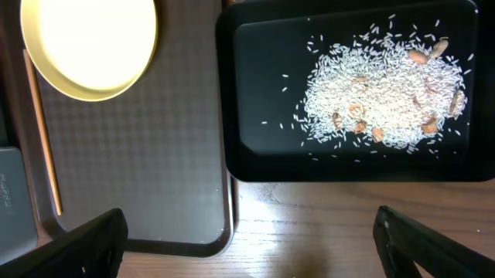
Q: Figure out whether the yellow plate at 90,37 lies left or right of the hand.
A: left
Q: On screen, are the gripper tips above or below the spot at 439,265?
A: above
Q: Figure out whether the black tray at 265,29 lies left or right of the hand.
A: right
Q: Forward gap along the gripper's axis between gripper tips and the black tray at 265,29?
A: 23.7 centimetres
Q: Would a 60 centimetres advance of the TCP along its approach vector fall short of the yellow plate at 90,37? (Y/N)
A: N
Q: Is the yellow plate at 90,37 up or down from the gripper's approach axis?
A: up
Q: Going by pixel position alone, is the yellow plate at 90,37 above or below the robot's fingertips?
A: above
